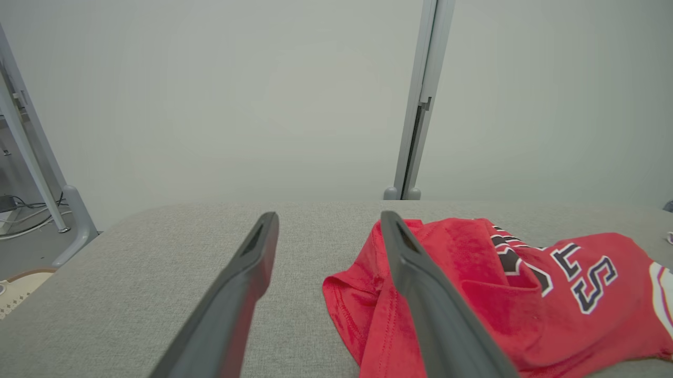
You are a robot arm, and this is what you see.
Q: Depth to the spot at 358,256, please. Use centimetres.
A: 28.2 centimetres
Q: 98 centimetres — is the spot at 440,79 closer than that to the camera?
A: yes
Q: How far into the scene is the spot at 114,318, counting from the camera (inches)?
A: 9.1 inches
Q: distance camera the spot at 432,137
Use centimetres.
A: 72.8 centimetres
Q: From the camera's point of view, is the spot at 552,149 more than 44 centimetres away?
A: yes
